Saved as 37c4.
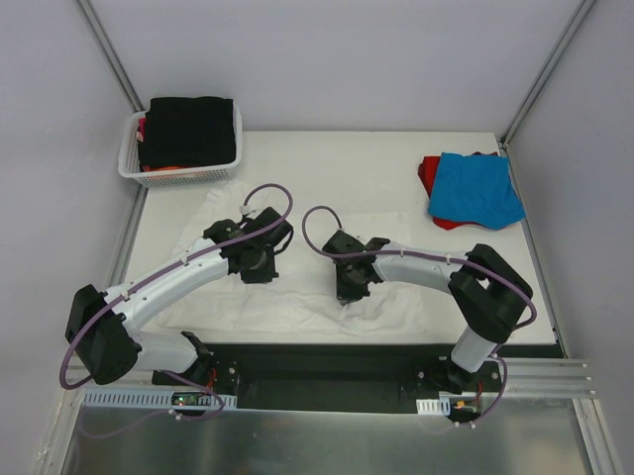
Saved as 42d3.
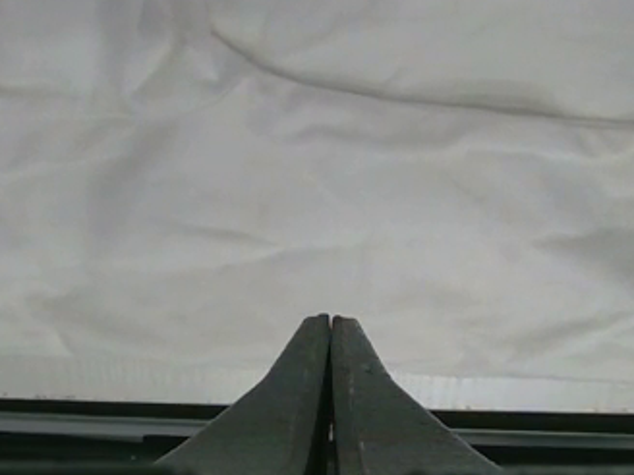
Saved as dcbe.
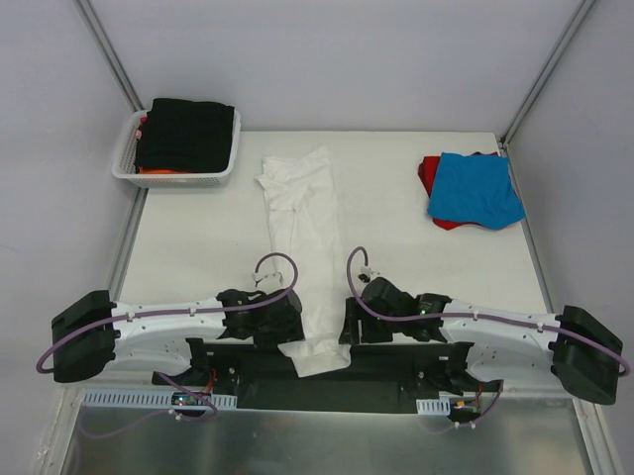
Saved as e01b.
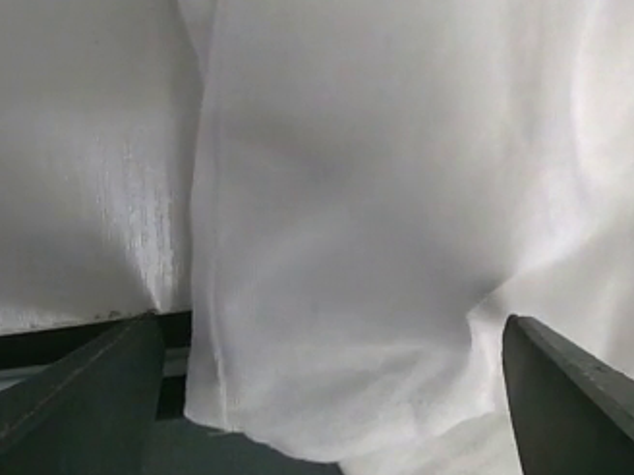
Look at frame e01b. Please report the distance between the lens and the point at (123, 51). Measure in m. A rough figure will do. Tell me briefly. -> Close to 0.12 metres.
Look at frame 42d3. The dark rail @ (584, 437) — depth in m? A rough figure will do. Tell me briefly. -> About 0.31 metres from the camera.
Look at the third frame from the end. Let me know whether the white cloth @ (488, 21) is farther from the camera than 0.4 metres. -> Nope.
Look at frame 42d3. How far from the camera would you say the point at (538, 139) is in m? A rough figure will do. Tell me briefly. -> That's 0.24 metres.
